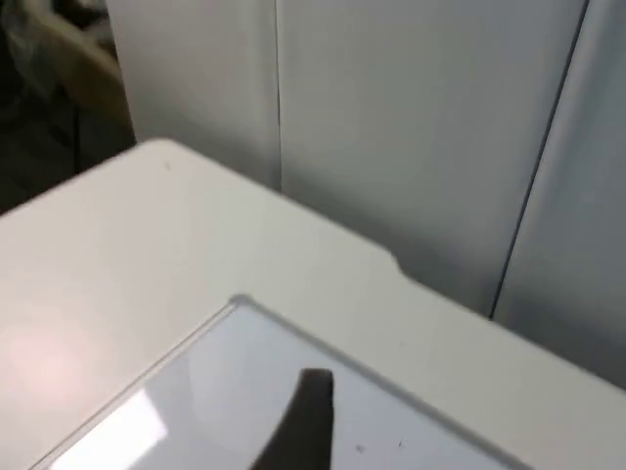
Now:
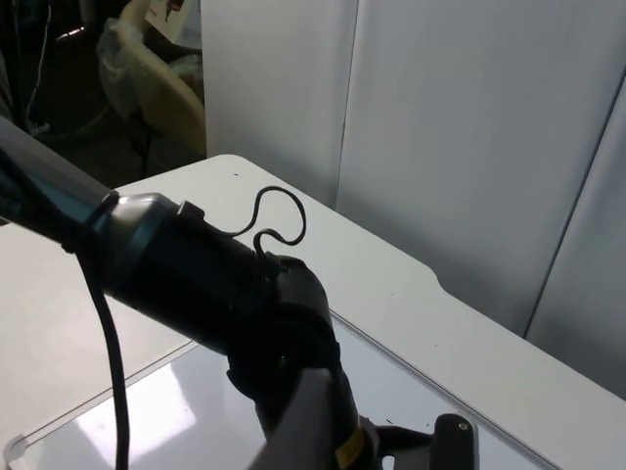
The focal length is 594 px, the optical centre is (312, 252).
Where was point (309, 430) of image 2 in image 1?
on the gripper
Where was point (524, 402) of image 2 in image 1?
[499, 397]
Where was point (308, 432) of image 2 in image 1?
on the gripper
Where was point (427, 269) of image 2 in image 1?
[388, 254]
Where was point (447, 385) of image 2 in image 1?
[417, 388]
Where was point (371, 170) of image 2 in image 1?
[314, 148]
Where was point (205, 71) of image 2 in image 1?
[119, 48]
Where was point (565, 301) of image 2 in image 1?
[532, 276]
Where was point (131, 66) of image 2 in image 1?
[43, 38]
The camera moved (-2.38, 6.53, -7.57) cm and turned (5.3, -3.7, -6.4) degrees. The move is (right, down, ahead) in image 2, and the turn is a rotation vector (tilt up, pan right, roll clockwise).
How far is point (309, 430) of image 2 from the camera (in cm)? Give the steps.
Same point in image 1: it moves with the camera, so can't triangulate
Depth by eye ≈ 9.1 cm
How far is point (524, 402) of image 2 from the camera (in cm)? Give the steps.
Same point in image 1: (499, 397)
Lens distortion: small
Without the rotation = (499, 397) rotated by (-5.3, 3.7, 6.4) degrees = (527, 484)
Parallax in y = 484 - 402 = 82 px
Pixels from centre = 484 - 252 = 232 px
Depth = (focal length * move down - pixels from centre * move ahead) / parallax = (594 * 6.53 - 232 * (-7.57)) / 82 = (3878.82 - (-1756.24)) / 82 = 5635.06 / 82 = 68.7 cm
